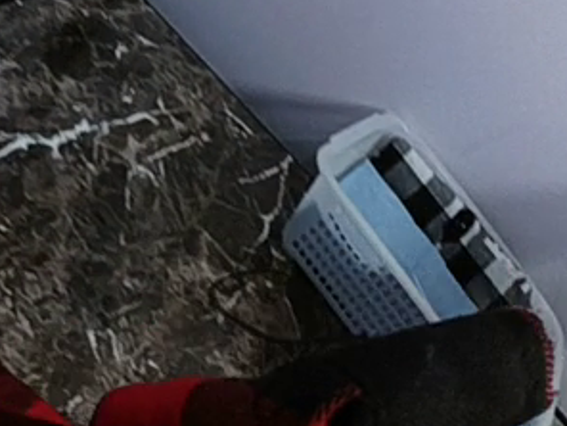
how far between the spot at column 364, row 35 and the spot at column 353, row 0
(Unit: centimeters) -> around 4 centimeters
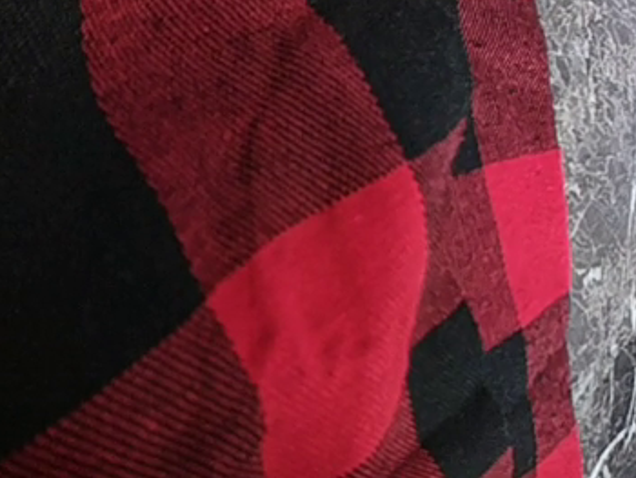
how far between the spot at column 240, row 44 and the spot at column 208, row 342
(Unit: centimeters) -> around 4 centimeters
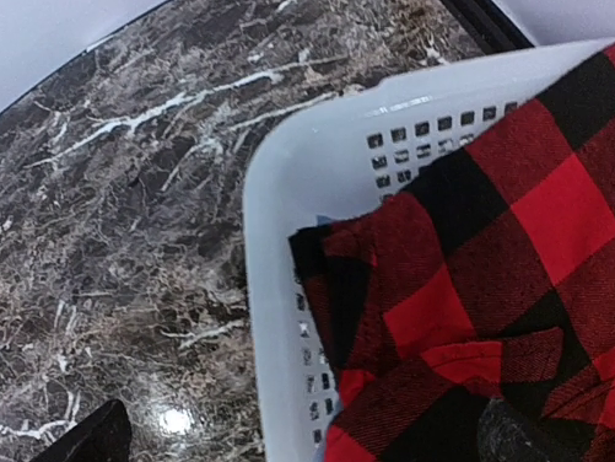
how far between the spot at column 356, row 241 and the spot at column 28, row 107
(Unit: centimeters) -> around 44 centimeters
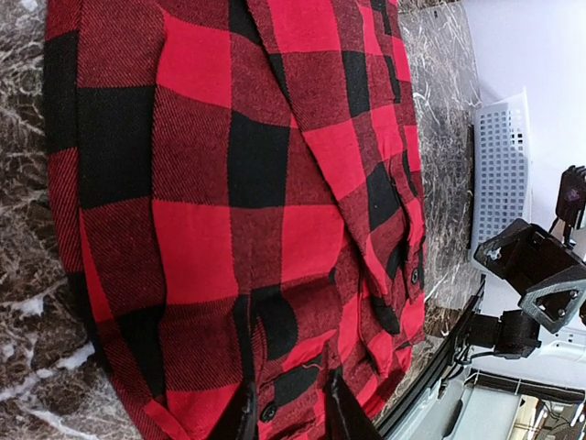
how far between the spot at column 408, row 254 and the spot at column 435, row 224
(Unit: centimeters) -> around 13 centimeters
